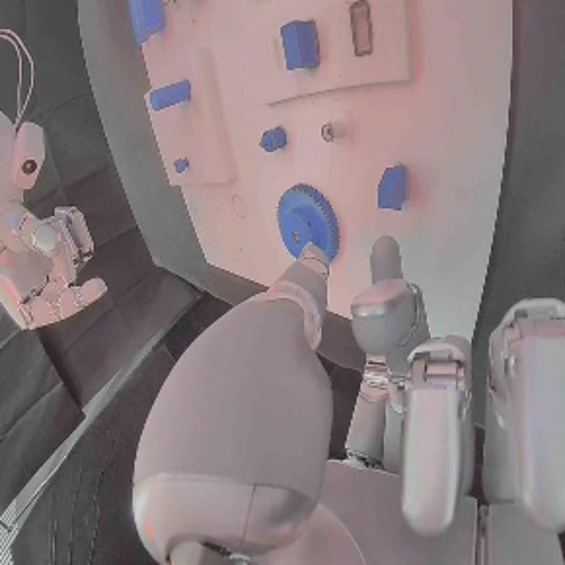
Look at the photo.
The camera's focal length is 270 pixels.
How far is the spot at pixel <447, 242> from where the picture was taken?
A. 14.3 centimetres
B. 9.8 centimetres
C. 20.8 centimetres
A.
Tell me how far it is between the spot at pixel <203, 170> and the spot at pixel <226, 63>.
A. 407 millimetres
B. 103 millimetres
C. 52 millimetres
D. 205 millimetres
B.
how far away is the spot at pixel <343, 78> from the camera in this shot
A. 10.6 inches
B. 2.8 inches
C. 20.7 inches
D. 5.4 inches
D.
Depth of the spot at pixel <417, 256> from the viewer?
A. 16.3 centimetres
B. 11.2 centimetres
A.
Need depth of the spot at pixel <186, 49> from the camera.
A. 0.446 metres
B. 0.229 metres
B.
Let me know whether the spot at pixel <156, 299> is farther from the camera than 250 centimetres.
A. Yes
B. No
B.
